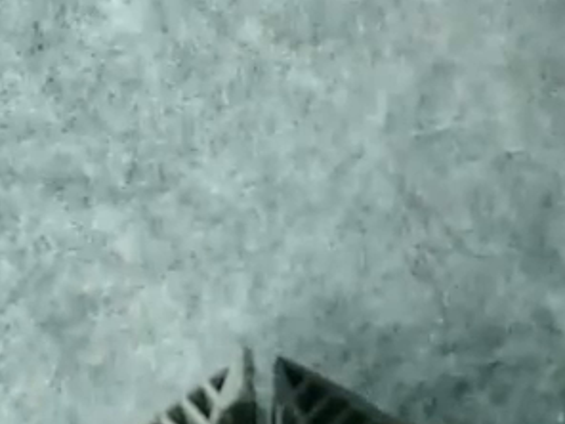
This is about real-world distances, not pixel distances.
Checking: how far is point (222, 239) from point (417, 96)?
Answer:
about 0.043 m
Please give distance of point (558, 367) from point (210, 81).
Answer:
about 0.079 m
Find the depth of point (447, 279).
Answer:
about 0.150 m
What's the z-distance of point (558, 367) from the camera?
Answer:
about 0.147 m
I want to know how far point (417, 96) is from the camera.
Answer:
about 0.155 m
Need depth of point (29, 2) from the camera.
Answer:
about 0.162 m
